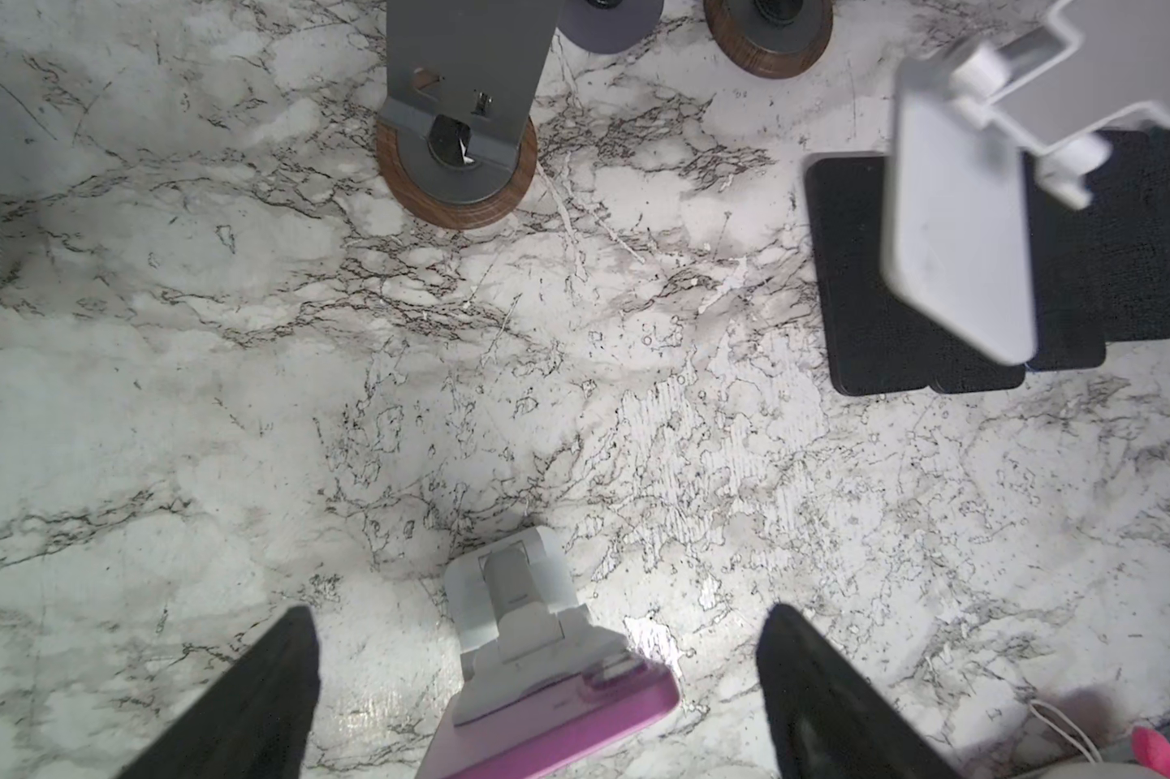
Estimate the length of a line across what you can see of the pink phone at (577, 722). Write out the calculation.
Actual size ≈ 7.3 cm
Endpoints: (423, 759), (679, 698)
Apparent size = sqrt((679 - 423)^2 + (759 - 698)^2) = 263 px
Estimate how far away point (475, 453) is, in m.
0.31
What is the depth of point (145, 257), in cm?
29.0
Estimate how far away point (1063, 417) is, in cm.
38.2
